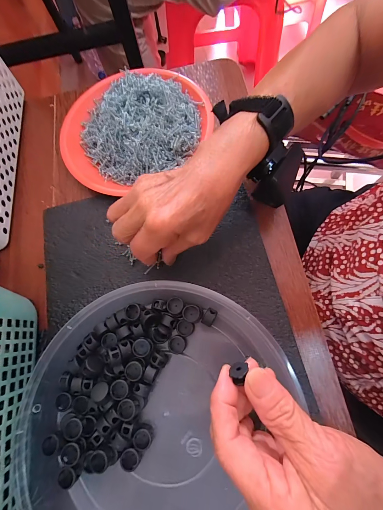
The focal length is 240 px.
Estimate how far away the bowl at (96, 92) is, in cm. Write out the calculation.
Edge pixels: (67, 170), (194, 82)
Actual size ~ 20.1 cm
Size in the image = sqrt((194 - 67)**2 + (170 - 82)**2) = 155 px
Depth = focal length * actual size / size in the image = 240 * 20.1 / 155 = 31.1 cm
